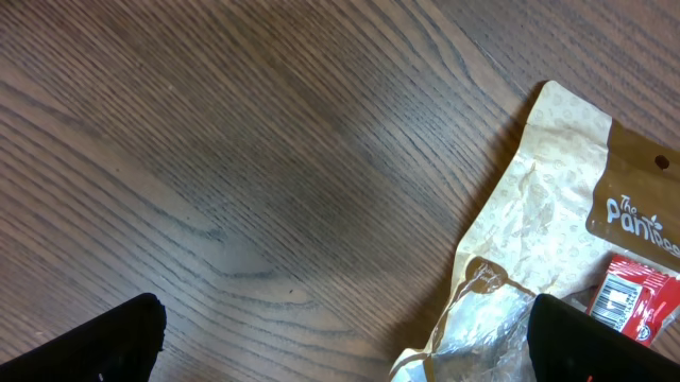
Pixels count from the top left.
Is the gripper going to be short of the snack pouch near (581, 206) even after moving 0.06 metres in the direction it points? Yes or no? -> yes
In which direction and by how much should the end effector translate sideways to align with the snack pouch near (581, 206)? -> 0.119 metres to the right
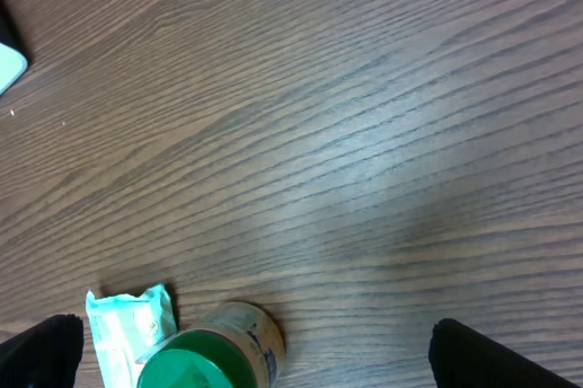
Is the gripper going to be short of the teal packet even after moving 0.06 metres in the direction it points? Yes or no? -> yes
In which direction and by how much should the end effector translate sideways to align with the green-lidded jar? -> 0.021 metres to the left
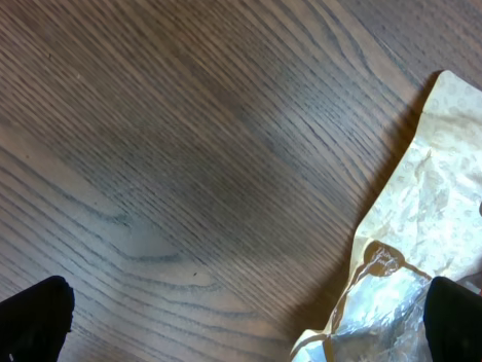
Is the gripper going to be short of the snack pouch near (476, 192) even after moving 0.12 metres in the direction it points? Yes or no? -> no
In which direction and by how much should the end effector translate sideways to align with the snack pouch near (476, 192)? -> 0.120 metres to the right
